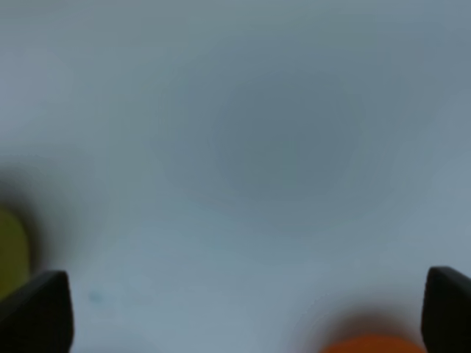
1. The yellow toy lemon @ (13, 240): left or right of the hand? Answer in a sentence.
To reach the yellow toy lemon @ (13, 240), the hand has to go left.
2. Advance the TCP 20 cm along its approach direction: would it remain short of the yellow toy lemon @ (13, 240)?
no
